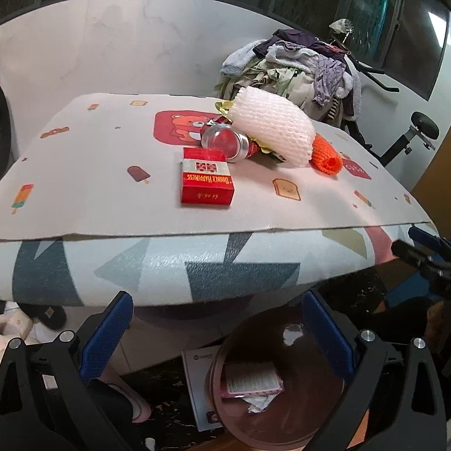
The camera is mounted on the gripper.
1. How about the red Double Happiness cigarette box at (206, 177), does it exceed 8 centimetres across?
no
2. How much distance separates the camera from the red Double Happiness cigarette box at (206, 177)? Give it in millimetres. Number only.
230
